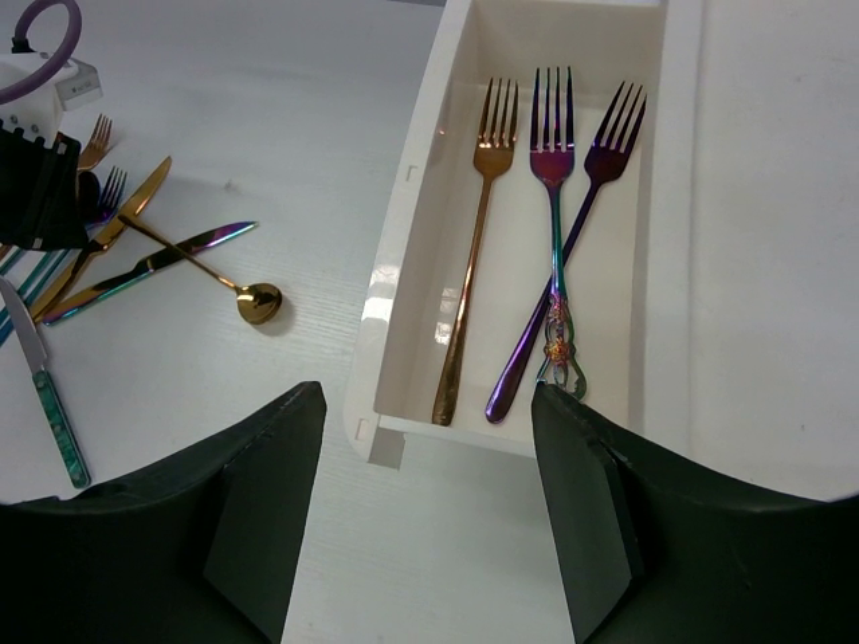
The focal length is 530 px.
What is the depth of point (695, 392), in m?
0.195
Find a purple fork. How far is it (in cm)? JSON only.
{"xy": [610, 153], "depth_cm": 31.0}
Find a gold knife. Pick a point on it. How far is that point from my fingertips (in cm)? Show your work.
Where the fingertips would meet: at (424, 393), depth ≈ 14.9 cm
Gold knife: at (138, 201), depth ≈ 52.0 cm
Forward = object depth − fingertip depth = 52.0 − 14.9 = 37.1 cm
Right of the fingertips ≈ -28.4 cm
Down from the fingertips ≈ -13.8 cm
Total distance = √(forward² + right² + down²) = √(37.1² + (-28.4)² + (-13.8)²) = 48.7 cm
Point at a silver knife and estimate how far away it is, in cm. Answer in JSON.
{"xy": [24, 328], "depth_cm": 48.8}
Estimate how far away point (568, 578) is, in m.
0.112
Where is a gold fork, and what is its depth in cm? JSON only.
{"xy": [493, 150], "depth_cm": 31.7}
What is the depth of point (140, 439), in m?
0.450
